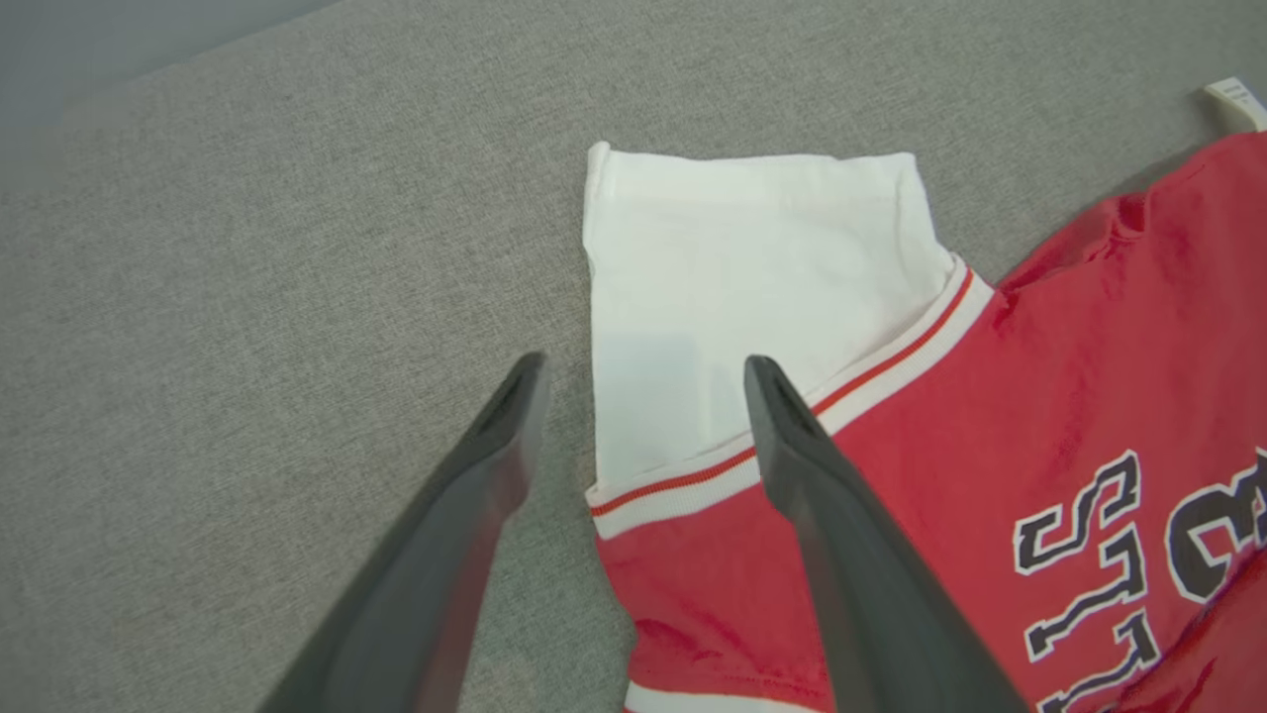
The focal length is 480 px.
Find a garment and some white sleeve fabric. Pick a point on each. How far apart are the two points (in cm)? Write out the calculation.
Garment: pixel (1040, 407), depth ≈ 18.0 cm
White sleeve fabric: pixel (772, 255), depth ≈ 17.5 cm
Gap in the image plane ≈ 11.9 cm
Depth gap = 18.0 - 17.5 = 0.5 cm
Distance = √(gap in the image plane² + depth gap²) = √(11.9² + 0.5²) = 11.9 cm
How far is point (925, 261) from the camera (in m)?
0.175
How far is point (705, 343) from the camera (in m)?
0.169
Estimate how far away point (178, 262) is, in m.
0.163
